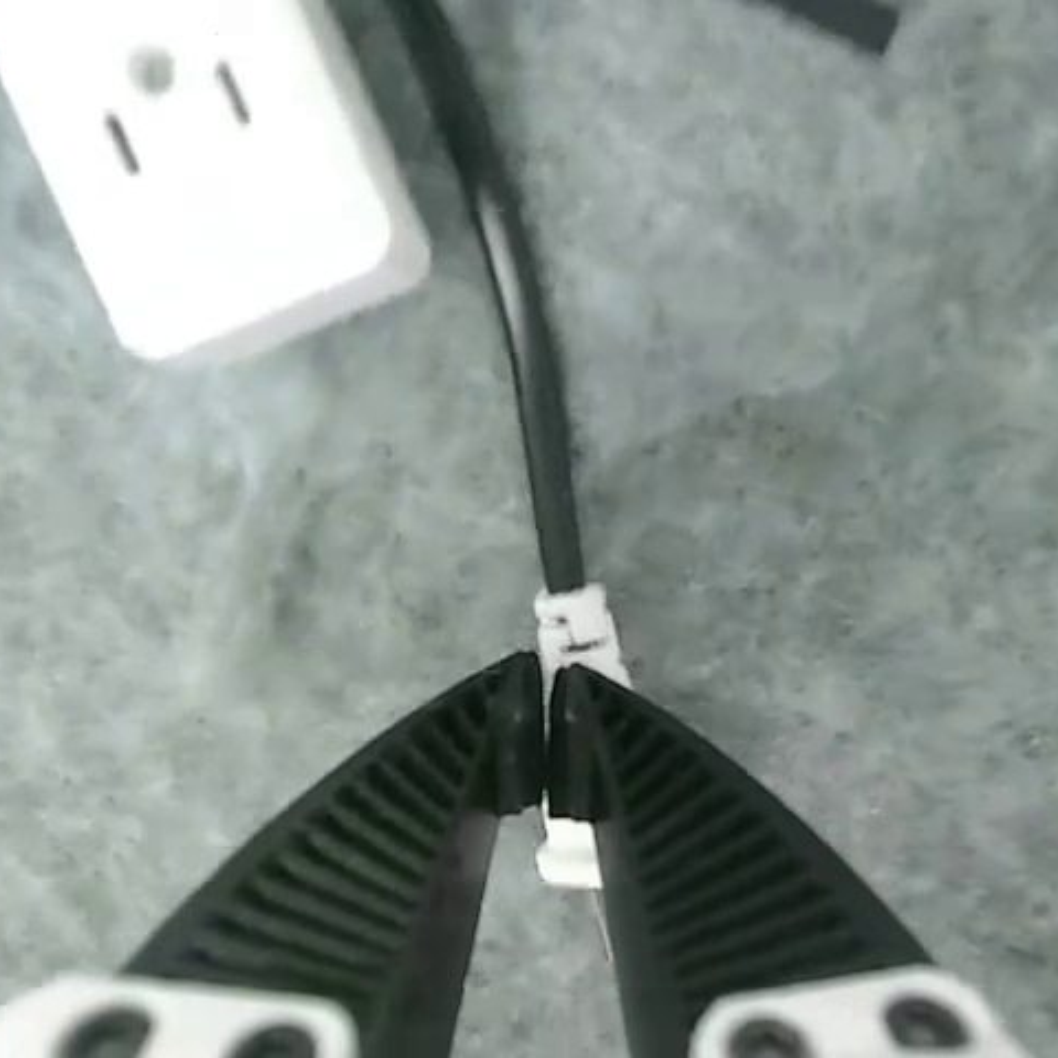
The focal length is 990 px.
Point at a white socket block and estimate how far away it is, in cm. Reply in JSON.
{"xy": [212, 157], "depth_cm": 9.6}
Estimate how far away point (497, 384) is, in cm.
12.4
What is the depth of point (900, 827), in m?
0.141
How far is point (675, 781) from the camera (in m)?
0.106
